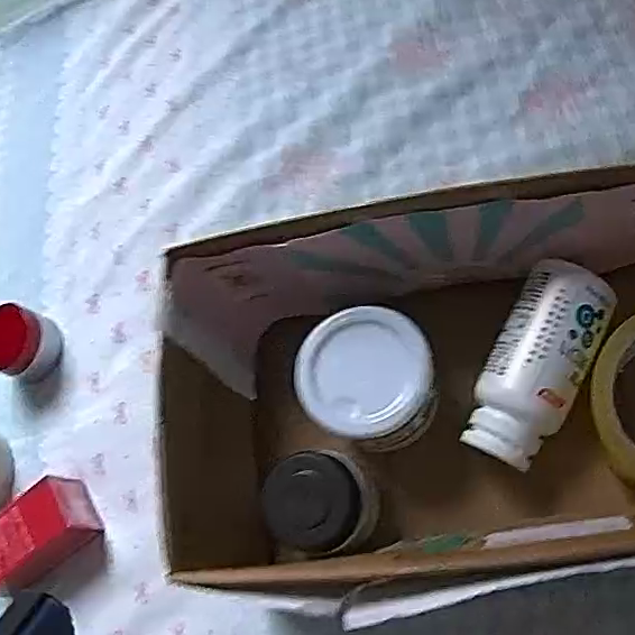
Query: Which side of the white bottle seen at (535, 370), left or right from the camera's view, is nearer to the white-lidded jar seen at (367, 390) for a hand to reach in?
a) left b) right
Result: a
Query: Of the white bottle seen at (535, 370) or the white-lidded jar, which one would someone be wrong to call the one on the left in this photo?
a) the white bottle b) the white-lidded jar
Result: a
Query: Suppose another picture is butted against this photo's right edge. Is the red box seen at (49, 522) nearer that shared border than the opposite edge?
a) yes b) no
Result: b
